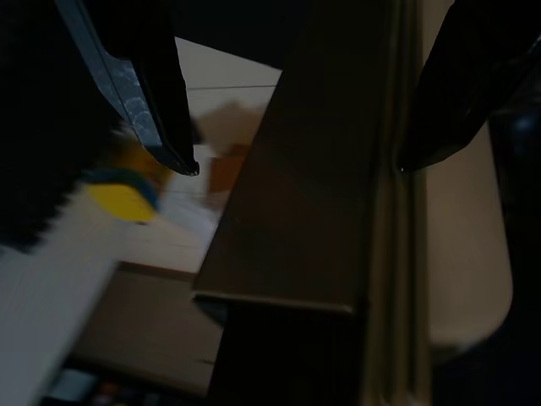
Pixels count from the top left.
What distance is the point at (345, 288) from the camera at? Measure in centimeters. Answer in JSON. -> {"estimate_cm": 8.0}
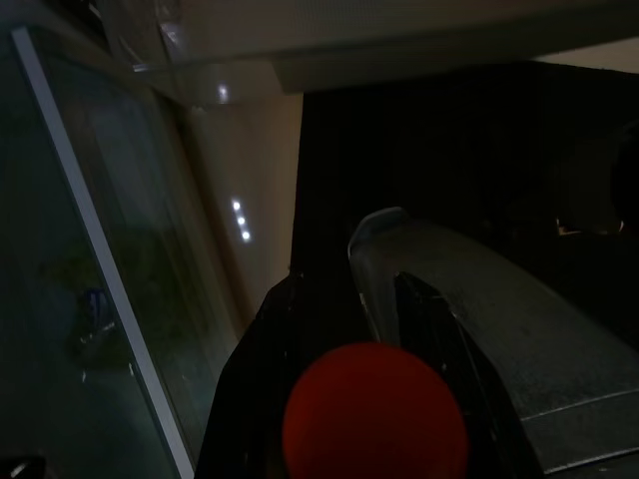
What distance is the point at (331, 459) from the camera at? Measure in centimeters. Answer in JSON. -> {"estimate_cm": 6.1}
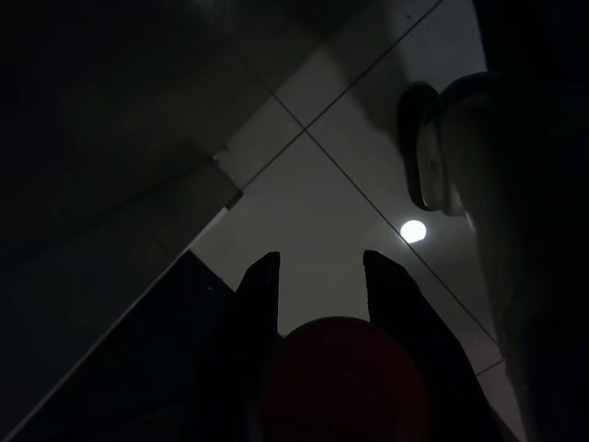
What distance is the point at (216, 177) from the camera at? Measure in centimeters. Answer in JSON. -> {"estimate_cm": 60.7}
